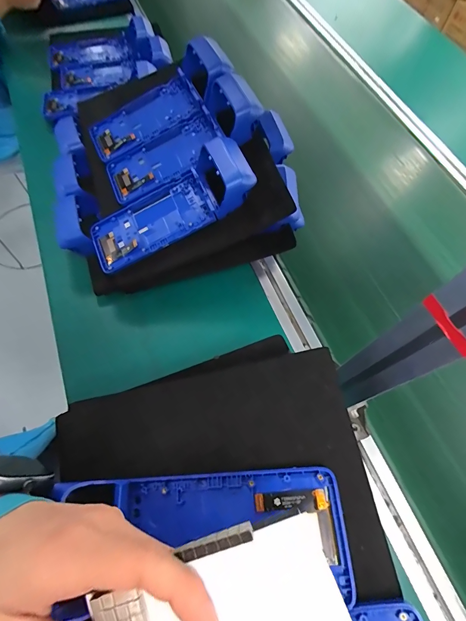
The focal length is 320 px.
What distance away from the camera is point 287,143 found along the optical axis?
461mm

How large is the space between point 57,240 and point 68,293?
7.6 centimetres

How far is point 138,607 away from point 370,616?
0.147 metres

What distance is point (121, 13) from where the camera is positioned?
95.6 centimetres

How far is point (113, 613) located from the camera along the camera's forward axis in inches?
6.16

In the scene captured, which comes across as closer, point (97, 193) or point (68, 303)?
point (68, 303)

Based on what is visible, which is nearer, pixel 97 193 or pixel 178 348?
pixel 178 348

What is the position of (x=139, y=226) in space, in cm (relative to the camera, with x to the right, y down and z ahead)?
(-12.9, -11.6, 44.4)

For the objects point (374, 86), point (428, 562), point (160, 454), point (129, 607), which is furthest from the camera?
point (374, 86)

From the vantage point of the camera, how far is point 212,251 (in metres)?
0.432

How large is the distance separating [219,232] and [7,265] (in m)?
1.524

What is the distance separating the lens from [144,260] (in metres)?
0.429

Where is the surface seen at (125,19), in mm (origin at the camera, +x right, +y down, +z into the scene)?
(-322, -870, 964)

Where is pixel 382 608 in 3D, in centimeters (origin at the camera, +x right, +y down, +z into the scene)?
(9.4, 18.7, 20.3)

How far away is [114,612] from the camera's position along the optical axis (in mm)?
157

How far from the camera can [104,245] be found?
0.450 meters

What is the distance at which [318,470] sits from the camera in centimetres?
23.4

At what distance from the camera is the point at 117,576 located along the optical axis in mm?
147

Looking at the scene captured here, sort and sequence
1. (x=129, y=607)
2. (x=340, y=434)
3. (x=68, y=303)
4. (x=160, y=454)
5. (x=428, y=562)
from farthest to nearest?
(x=68, y=303) → (x=428, y=562) → (x=160, y=454) → (x=340, y=434) → (x=129, y=607)

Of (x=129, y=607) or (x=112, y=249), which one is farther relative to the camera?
(x=112, y=249)

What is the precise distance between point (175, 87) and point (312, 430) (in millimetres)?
527

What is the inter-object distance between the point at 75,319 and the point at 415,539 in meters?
0.520

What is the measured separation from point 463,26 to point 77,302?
187.2cm
